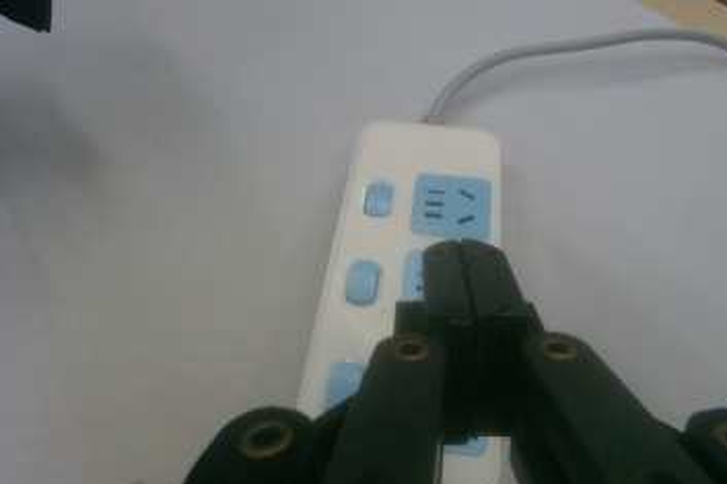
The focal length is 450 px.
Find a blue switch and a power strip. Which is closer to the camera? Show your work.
Blue switch: pixel (363, 274), depth ≈ 17.5 cm
Power strip: pixel (425, 192), depth ≈ 19.9 cm
Depths: 17.5 < 19.9
Closer: blue switch
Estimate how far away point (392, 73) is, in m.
0.280
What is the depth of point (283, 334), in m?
0.194
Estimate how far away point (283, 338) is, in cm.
19.3
